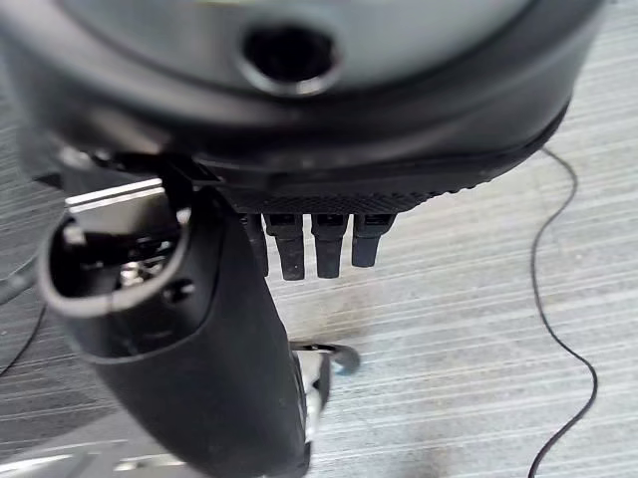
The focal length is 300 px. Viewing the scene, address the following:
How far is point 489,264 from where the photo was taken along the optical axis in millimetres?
601

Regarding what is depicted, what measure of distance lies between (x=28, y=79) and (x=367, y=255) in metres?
0.148

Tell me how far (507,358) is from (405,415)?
8.87 inches

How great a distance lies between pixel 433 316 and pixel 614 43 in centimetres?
68.4

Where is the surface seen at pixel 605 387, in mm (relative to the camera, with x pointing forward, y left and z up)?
(526, -509, -246)

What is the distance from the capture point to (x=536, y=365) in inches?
21.90

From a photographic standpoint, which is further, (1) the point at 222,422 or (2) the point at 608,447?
(2) the point at 608,447

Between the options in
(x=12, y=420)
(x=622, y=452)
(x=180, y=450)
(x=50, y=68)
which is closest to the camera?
(x=50, y=68)

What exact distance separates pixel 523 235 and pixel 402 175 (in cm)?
65.7

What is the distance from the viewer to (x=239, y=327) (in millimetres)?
59

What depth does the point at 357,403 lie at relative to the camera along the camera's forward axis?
61.9 cm

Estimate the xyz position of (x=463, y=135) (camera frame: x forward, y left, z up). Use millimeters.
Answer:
(57, -28, 22)

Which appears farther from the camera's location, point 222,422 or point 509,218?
point 509,218

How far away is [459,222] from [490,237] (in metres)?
0.067

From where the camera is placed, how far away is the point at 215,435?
0.063 meters

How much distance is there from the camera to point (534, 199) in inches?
23.60

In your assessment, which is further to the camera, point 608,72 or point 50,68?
point 608,72

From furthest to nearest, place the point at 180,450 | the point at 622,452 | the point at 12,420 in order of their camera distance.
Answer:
the point at 12,420 > the point at 622,452 > the point at 180,450

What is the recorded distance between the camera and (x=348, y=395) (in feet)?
2.053

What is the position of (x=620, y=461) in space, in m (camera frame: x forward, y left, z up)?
(0.503, -0.525, -0.369)

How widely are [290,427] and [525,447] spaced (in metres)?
0.674

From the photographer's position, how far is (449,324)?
1.973 feet

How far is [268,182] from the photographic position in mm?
63
